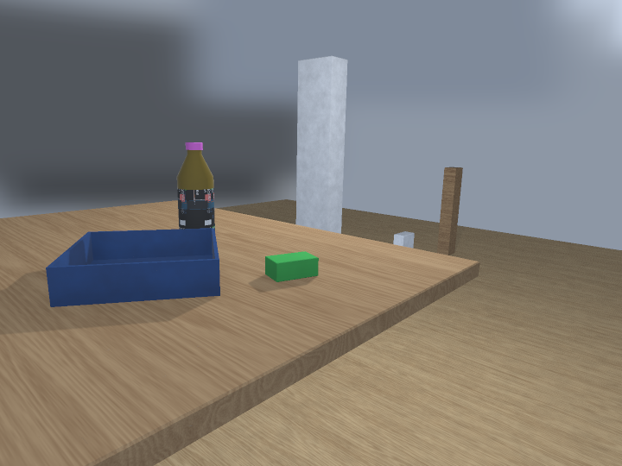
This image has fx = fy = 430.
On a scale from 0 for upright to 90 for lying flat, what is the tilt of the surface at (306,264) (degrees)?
1 deg
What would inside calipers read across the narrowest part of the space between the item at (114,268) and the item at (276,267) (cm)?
7.4 centimetres
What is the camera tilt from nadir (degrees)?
78 deg
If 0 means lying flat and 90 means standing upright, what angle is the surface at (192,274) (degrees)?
90 deg
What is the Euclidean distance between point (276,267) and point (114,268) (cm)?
22.2 centimetres
